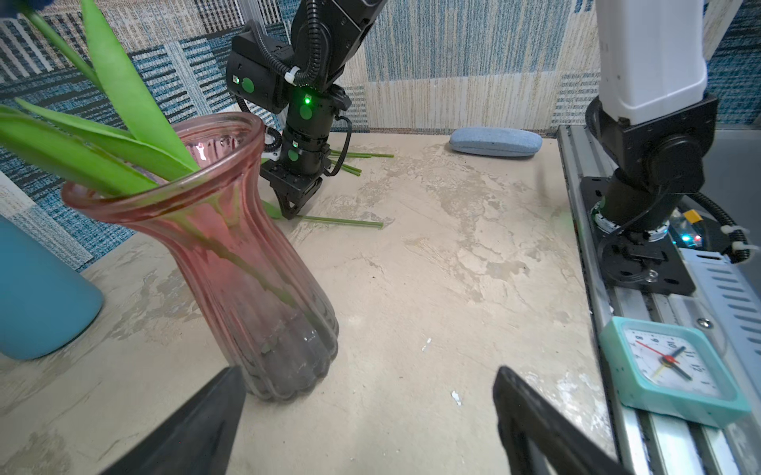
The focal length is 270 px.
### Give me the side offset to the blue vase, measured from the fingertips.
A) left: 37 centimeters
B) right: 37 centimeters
A) left: 37 centimeters

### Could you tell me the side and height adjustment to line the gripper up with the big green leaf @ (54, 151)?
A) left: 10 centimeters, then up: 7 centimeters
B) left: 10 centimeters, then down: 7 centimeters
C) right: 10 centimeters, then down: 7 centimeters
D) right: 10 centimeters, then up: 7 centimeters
A) left: 10 centimeters, then up: 7 centimeters

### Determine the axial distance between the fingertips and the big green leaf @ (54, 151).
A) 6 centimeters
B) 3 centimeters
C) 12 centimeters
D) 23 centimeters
B) 3 centimeters

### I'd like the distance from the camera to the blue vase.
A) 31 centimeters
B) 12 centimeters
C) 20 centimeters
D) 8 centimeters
A) 31 centimeters

